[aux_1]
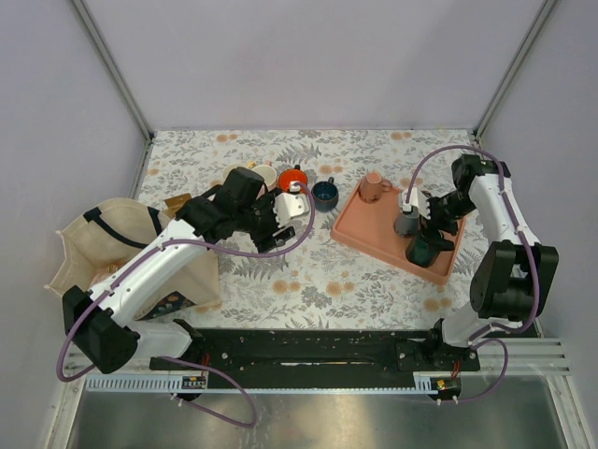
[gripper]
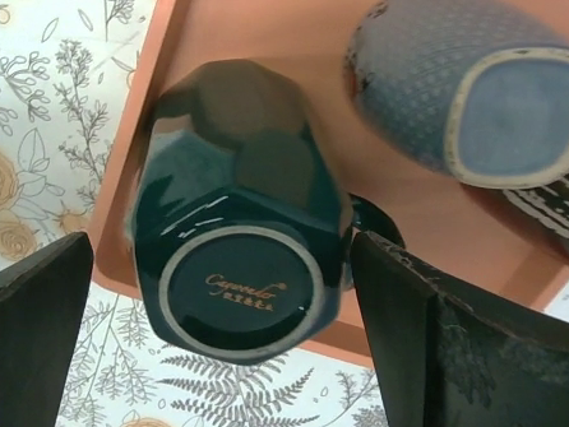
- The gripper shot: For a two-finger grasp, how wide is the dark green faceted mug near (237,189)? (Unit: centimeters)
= 6.2
